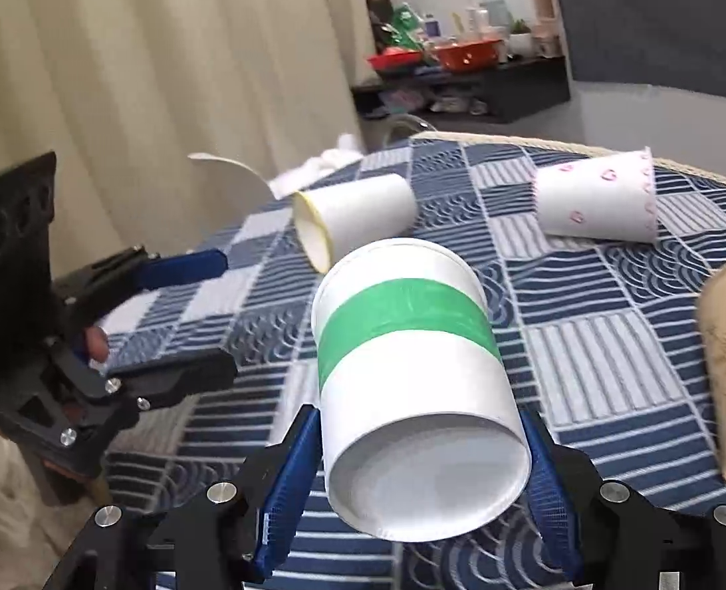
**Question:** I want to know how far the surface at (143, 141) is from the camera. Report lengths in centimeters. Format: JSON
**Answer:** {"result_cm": 97.5}

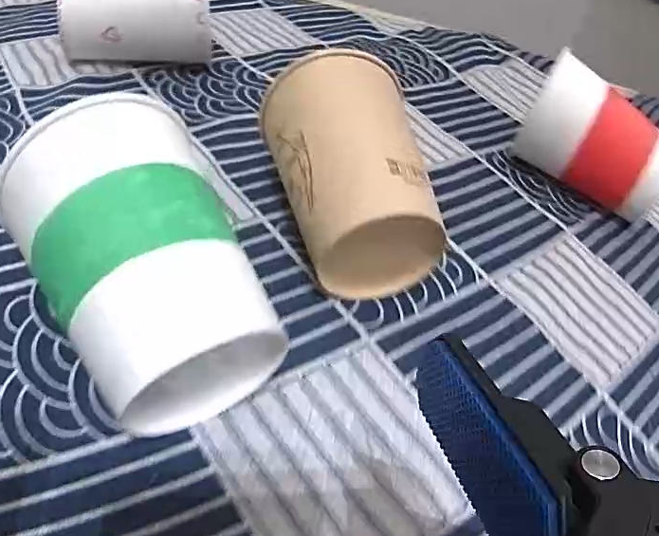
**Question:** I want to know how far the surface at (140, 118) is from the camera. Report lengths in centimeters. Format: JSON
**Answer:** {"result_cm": 17.2}

